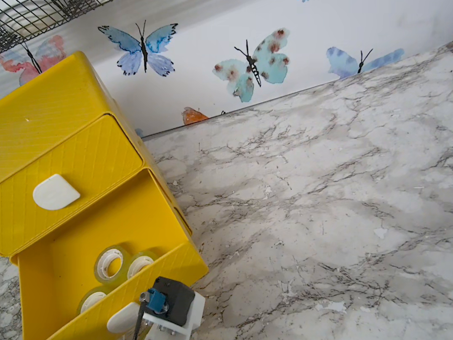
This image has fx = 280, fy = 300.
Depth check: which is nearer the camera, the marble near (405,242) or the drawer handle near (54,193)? the drawer handle
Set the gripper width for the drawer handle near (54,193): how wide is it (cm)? 3.7 cm
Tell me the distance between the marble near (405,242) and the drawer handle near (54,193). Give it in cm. 39.9 cm
